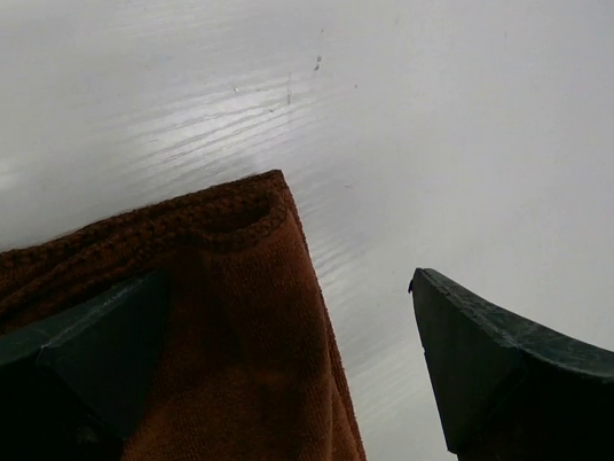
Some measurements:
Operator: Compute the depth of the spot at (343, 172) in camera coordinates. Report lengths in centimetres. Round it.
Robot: 18cm
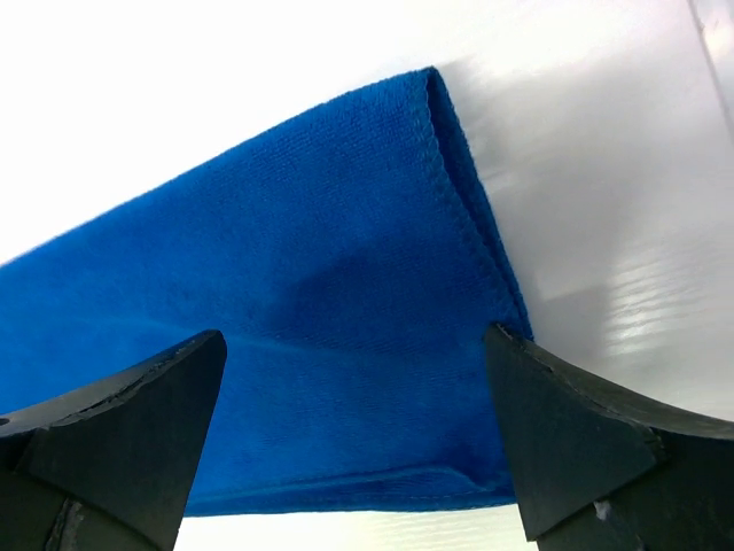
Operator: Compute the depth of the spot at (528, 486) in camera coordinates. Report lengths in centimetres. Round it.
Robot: 11cm
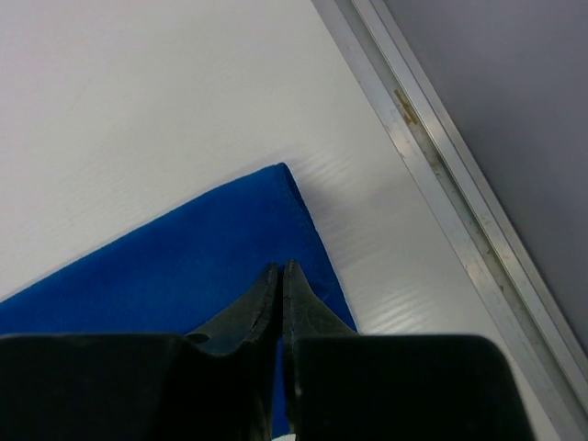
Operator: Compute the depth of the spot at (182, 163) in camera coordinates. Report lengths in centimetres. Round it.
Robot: 22cm
